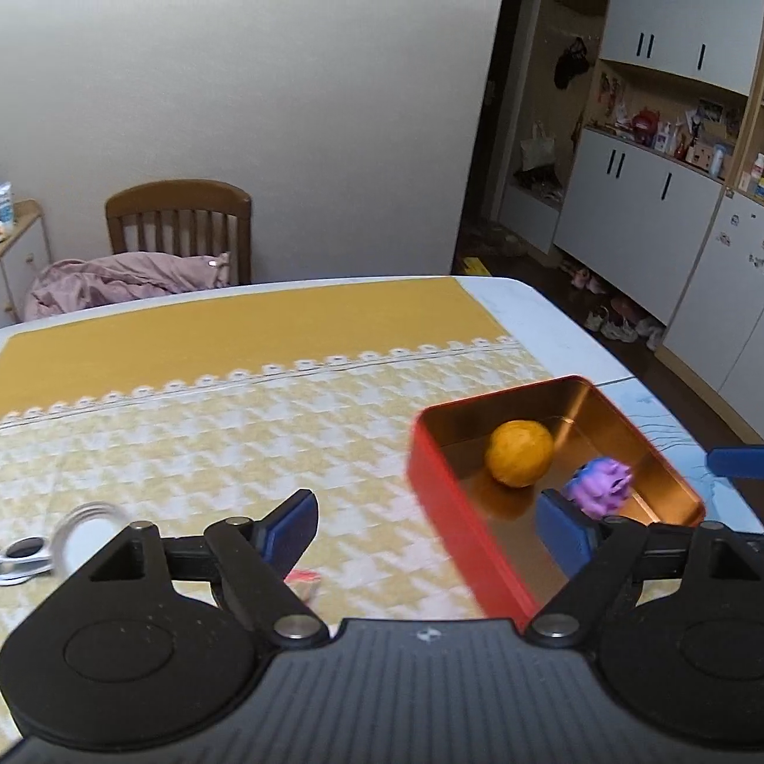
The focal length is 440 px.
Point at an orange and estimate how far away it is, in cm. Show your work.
Pixel: (518, 457)
Edge pixels: (509, 486), (529, 421)
Span in the image = √((529 − 509)² + (486 − 421)²) = 68 px
Physical span ≈ 5.4 cm
Depth = focal length × physical span ÷ span in the image = 440 × 5.4 ÷ 68 = 34.9 cm
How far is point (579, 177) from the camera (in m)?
2.300
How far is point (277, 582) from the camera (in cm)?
7.3
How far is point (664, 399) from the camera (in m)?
1.832
